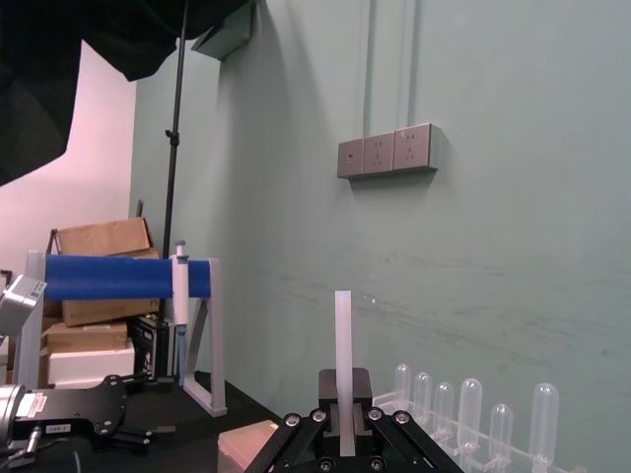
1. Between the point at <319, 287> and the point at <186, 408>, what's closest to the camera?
point at <186, 408>
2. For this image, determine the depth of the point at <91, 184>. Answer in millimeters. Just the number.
2365
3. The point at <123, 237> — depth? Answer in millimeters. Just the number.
1755
